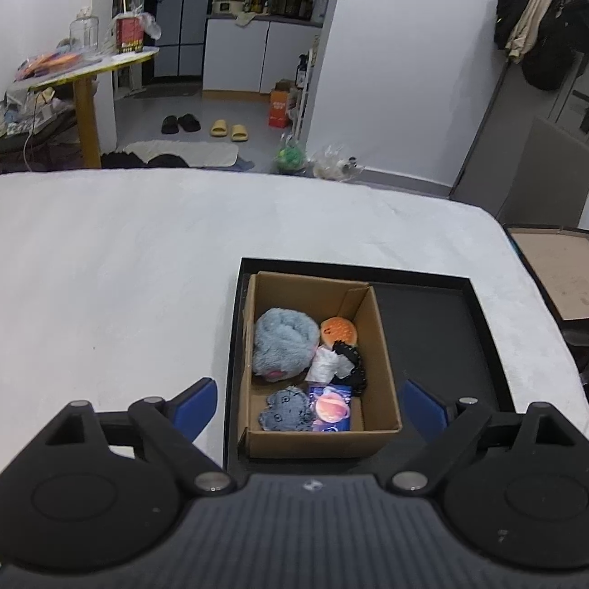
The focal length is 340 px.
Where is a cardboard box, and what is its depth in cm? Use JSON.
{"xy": [323, 299], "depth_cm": 44.1}
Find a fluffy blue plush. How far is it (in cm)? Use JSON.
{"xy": [286, 336], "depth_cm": 38.6}
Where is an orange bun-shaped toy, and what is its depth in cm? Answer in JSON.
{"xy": [336, 328], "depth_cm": 44.7}
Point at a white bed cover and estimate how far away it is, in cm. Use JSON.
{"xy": [94, 285], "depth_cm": 47.5}
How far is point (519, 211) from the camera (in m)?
0.860
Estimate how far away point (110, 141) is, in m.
1.515
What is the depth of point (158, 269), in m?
0.523
